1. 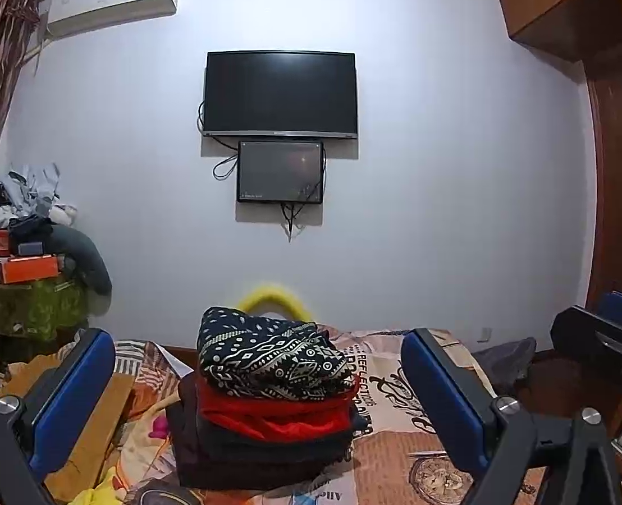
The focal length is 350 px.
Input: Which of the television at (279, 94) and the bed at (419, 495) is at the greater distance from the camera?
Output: The television
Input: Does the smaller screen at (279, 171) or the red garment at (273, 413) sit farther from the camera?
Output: The smaller screen
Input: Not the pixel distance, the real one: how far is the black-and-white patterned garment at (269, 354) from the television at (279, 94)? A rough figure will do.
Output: Around 136 cm
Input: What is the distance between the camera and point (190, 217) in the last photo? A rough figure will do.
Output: Around 158 cm
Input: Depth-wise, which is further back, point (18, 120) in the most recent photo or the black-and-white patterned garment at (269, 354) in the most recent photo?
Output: Point (18, 120) in the most recent photo
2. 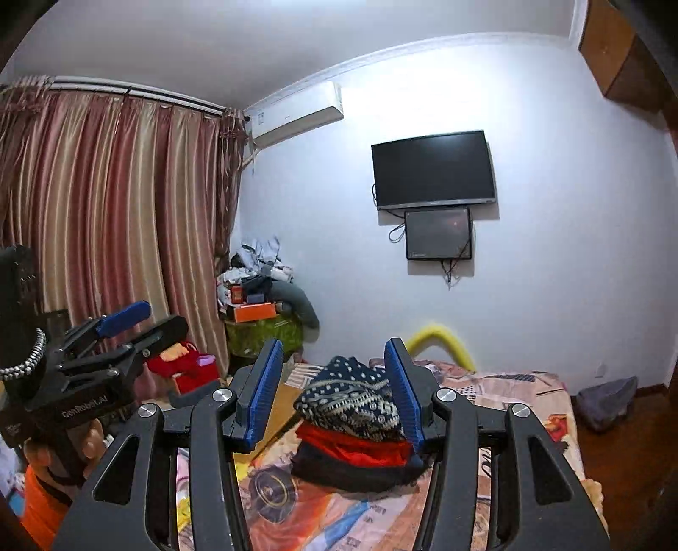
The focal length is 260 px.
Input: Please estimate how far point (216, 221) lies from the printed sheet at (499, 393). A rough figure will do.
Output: Around 221 cm
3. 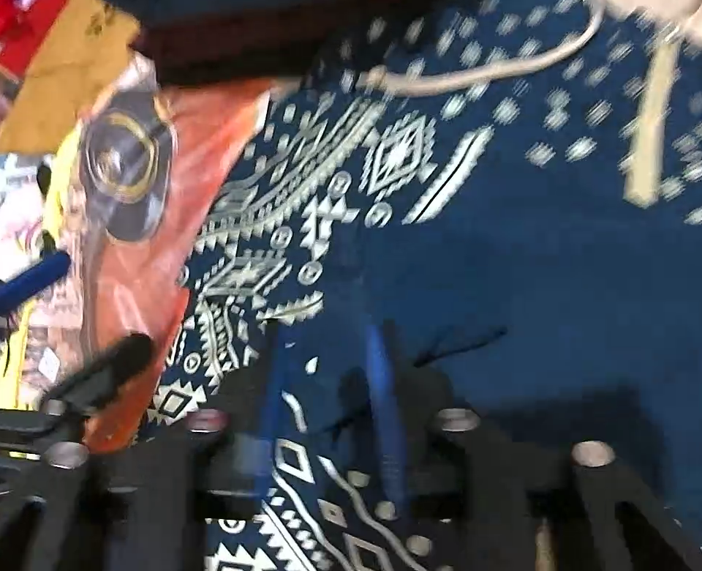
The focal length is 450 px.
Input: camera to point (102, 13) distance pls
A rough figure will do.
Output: Around 54 cm
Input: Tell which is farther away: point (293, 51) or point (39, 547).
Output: Point (293, 51)
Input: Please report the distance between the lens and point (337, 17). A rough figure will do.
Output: Around 25 cm
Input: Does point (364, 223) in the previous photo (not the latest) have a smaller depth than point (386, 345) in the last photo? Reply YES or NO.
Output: NO
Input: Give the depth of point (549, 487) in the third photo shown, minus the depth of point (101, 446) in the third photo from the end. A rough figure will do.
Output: -47 cm
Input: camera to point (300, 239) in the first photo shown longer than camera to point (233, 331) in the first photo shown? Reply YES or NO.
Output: YES
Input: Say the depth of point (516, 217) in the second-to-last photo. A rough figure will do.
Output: Around 116 cm
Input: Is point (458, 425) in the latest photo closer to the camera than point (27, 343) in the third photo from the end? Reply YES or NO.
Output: YES
